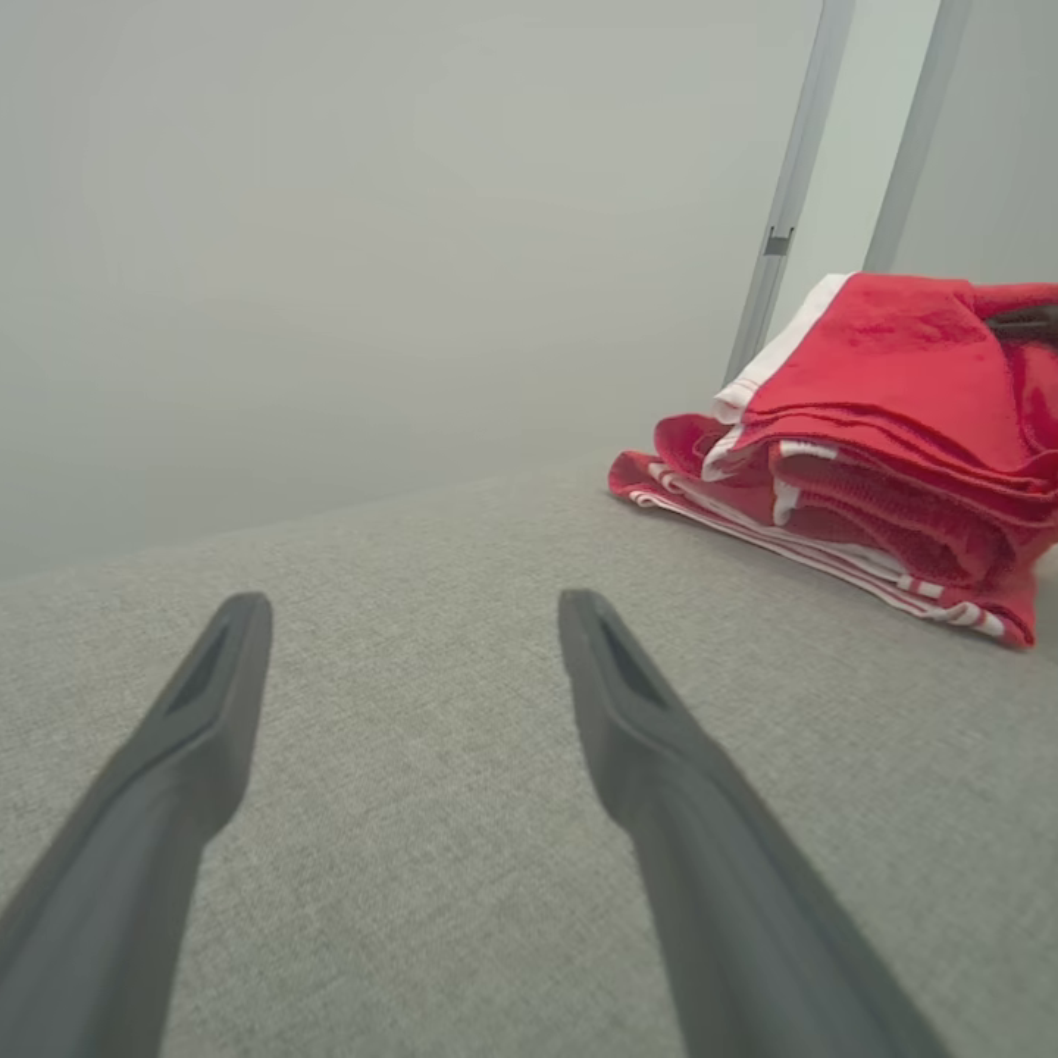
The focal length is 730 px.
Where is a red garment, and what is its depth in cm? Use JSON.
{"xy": [914, 450], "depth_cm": 28.5}
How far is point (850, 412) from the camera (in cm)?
30.4
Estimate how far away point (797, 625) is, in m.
0.278
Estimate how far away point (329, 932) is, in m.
0.149
